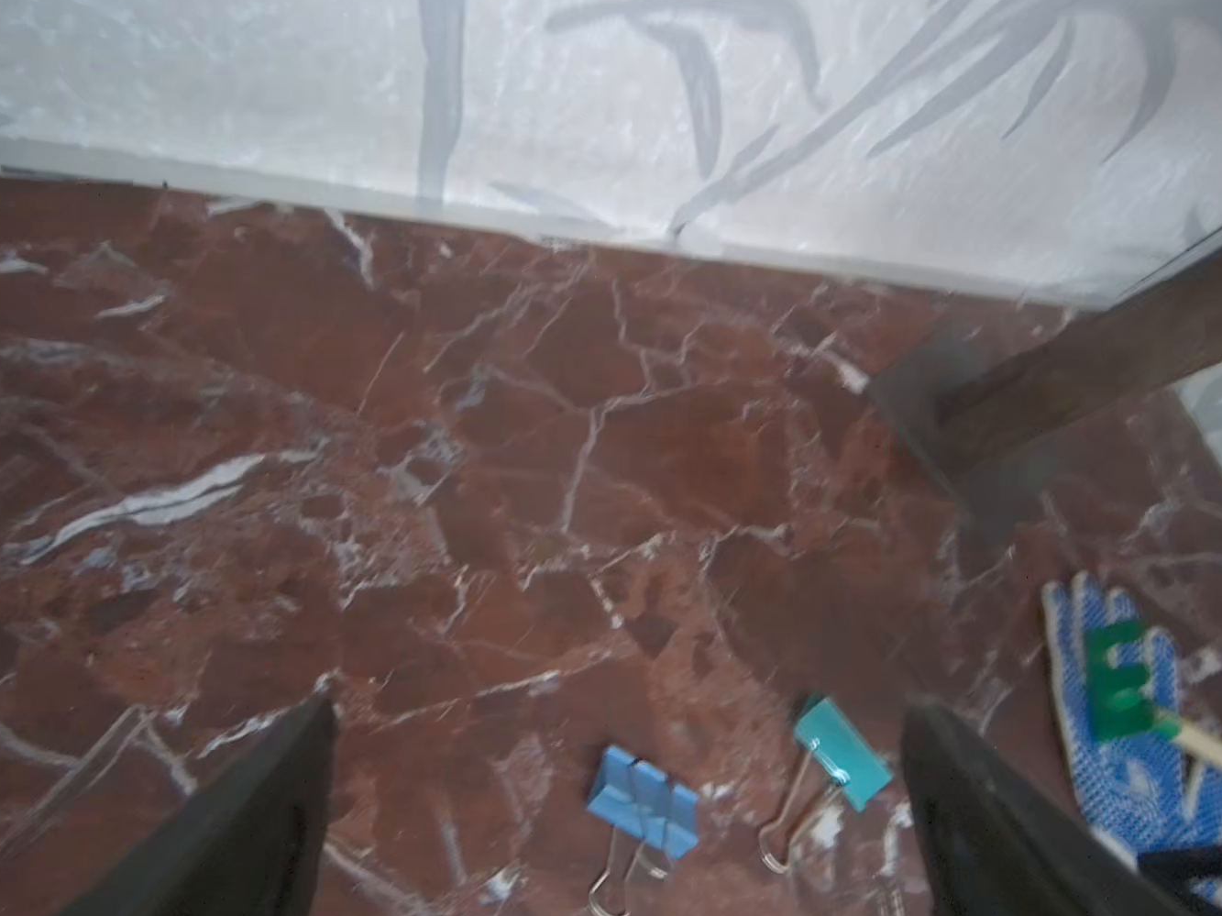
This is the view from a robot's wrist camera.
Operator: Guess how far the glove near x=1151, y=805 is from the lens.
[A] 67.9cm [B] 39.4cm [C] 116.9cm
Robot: [B] 39.4cm
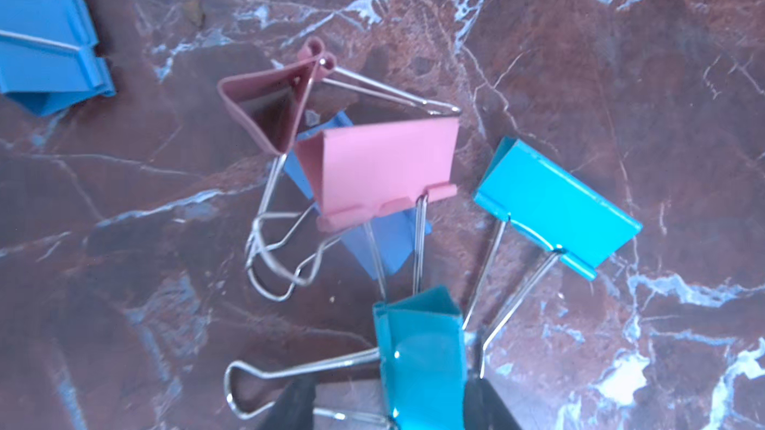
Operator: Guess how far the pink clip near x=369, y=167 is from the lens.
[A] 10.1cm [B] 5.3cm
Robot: [A] 10.1cm
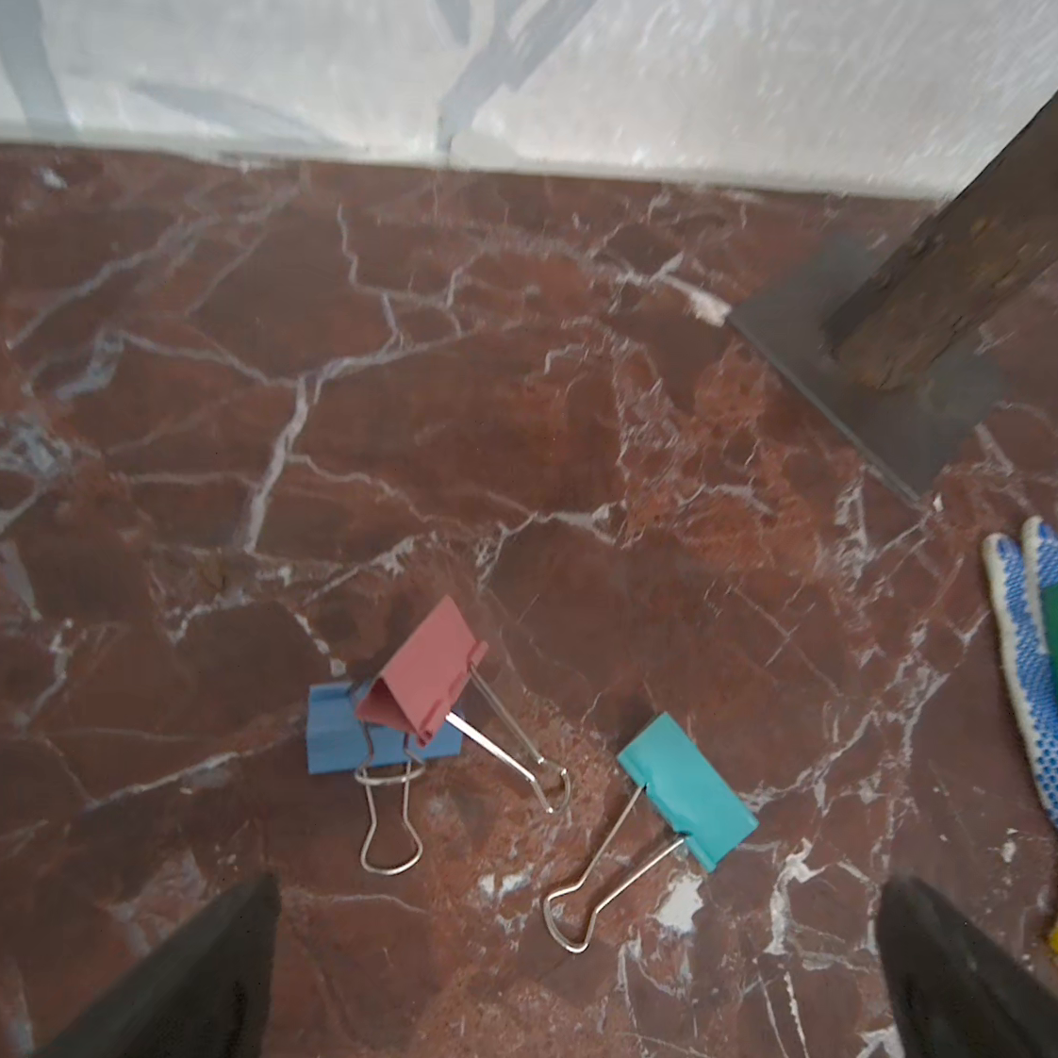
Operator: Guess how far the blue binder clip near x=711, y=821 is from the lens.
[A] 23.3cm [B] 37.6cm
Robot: [A] 23.3cm
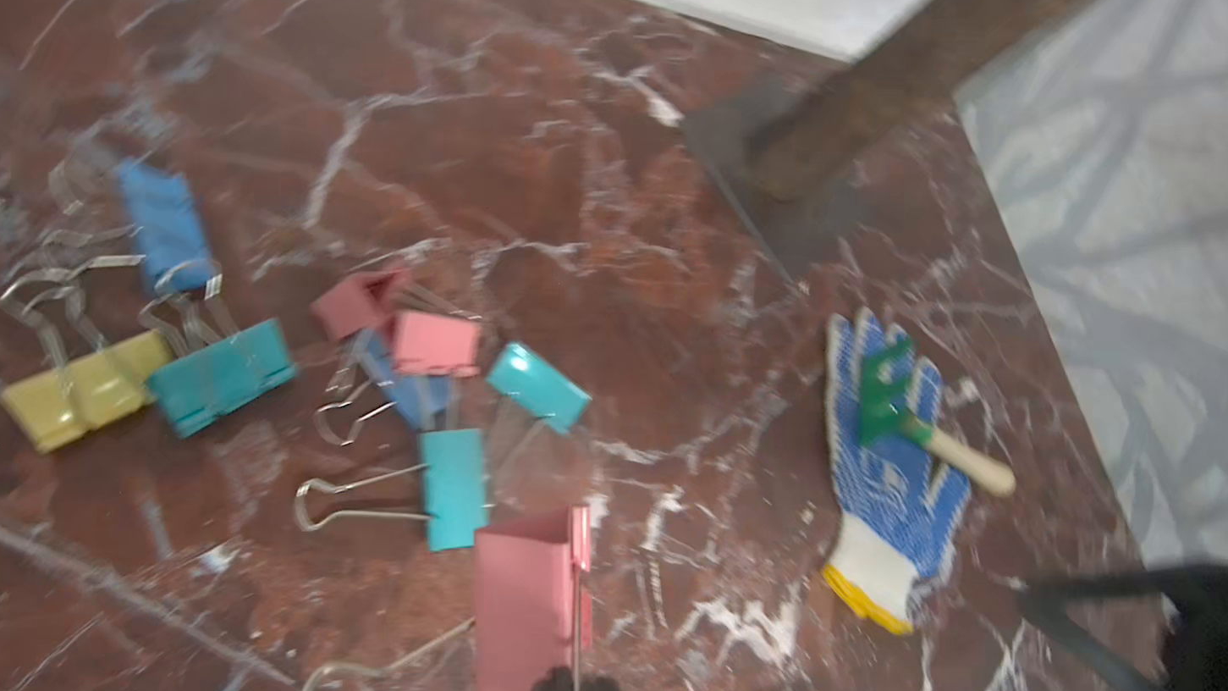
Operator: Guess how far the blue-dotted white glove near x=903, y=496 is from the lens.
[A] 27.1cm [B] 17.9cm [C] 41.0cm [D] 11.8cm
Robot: [C] 41.0cm
